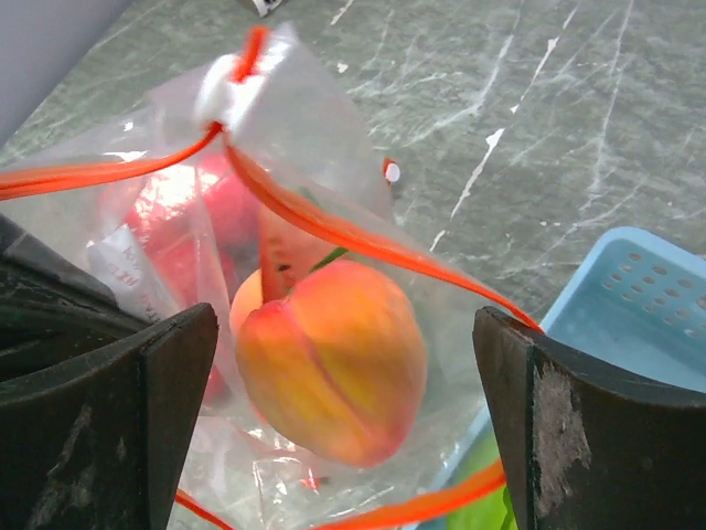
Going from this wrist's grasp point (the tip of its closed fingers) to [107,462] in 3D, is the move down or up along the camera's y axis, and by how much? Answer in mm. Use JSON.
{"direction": "down", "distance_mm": 21}

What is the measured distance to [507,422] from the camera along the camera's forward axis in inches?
4.69

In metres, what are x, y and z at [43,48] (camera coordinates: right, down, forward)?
(-0.388, -0.261, 0.525)

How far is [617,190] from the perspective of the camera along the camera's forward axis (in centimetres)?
35.1

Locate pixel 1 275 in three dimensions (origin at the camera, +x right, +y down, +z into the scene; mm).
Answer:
(-93, 4, 110)

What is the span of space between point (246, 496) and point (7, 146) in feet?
1.600

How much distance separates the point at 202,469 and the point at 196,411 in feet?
0.810

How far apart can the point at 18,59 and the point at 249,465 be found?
0.541 meters

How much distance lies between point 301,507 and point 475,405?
146 millimetres

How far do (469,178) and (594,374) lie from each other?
1.026 ft

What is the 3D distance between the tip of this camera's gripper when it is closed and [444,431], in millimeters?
203

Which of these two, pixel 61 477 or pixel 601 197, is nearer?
pixel 61 477

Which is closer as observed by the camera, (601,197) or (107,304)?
(107,304)

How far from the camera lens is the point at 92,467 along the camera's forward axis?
0.077 meters

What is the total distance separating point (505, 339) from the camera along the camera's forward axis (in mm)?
121

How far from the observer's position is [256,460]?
329mm

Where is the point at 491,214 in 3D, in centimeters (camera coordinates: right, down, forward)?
(10.9, -4.0, 36.4)

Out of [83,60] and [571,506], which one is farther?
[83,60]

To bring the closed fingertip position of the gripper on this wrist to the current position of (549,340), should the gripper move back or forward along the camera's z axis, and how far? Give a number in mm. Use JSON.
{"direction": "back", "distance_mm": 40}

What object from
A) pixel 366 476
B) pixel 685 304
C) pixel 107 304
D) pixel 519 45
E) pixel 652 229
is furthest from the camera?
pixel 519 45

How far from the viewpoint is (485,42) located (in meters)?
0.428

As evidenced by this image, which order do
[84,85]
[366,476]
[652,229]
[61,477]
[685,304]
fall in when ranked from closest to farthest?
[61,477] < [685,304] < [366,476] < [652,229] < [84,85]

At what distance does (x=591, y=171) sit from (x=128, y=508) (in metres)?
0.385

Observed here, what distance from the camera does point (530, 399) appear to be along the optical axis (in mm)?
105

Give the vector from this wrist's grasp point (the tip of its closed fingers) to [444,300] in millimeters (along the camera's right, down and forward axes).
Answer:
(69, 14, 195)

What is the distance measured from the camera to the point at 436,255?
0.360 metres

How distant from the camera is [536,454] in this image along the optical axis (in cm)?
10.1
